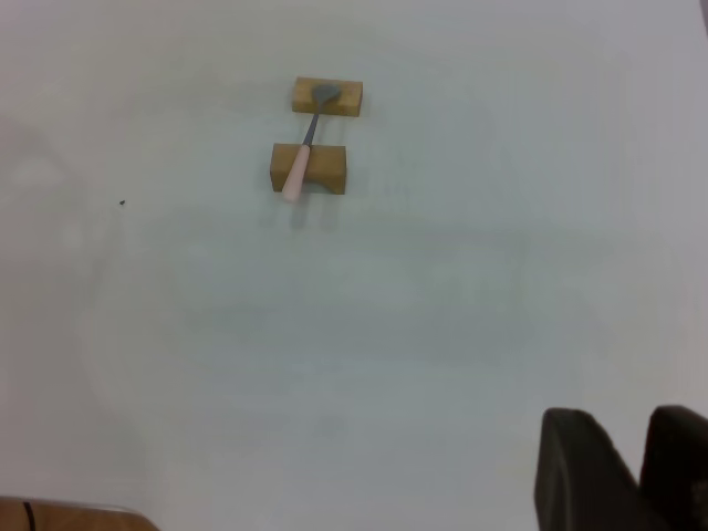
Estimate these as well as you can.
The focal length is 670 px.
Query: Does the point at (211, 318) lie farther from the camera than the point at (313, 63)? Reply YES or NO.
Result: NO
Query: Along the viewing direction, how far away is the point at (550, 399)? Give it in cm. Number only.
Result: 46.7
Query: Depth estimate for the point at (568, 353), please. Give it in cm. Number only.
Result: 48.3
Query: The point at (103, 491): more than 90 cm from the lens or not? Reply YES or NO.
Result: NO
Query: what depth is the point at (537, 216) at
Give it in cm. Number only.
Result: 54.0
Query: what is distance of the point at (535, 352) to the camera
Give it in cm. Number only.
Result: 48.3
